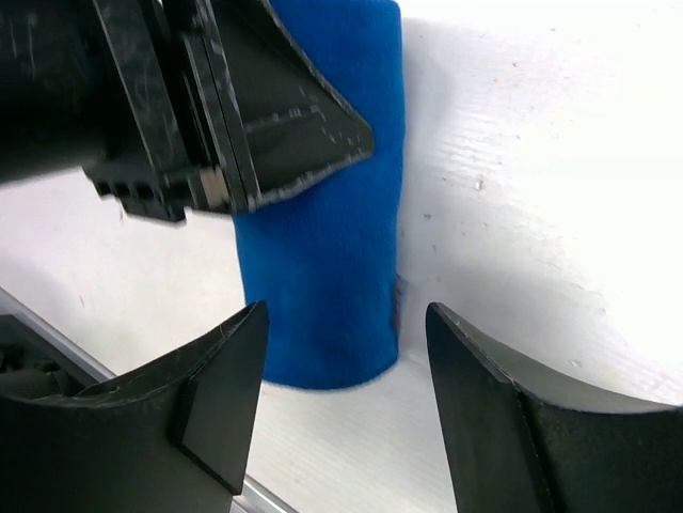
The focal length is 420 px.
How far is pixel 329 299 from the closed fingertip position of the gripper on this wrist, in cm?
3.0

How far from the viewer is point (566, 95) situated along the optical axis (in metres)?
0.185

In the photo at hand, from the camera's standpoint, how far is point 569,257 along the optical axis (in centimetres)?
18.5

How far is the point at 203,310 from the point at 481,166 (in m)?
0.194

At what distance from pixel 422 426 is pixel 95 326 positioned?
0.866ft

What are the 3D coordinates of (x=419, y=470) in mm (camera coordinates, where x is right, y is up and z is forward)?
(36, -107, 215)

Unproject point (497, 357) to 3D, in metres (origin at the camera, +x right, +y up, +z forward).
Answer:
(0.033, -0.021, 0.094)

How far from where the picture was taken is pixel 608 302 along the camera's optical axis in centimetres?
17.9

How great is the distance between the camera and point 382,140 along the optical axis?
7.19 inches

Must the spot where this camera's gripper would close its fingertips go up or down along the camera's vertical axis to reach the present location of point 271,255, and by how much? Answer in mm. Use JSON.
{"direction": "up", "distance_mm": 21}

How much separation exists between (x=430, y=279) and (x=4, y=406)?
0.612 feet

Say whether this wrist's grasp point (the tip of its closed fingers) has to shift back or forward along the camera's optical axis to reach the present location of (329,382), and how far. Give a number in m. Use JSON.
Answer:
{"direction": "forward", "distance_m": 0.033}

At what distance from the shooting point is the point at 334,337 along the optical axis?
7.10 inches

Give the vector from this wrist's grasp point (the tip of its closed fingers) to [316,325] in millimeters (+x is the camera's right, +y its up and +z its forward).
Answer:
(-13, -9, 31)

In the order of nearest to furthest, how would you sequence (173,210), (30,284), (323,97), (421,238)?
(173,210) < (323,97) < (421,238) < (30,284)

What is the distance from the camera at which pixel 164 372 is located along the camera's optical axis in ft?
0.280

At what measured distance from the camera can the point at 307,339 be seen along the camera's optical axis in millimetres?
182

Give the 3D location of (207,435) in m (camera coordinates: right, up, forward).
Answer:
(-0.030, -0.036, 0.087)

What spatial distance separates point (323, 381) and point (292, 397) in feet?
0.242

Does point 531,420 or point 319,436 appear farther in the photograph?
point 319,436

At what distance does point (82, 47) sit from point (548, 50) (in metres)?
0.183

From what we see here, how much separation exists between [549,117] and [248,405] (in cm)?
17.4

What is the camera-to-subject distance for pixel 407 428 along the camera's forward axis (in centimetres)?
21.7

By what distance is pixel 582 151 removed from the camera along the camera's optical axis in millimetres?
182

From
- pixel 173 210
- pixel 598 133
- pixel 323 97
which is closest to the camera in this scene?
pixel 173 210

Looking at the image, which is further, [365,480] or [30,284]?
[30,284]

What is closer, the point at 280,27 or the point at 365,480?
the point at 280,27
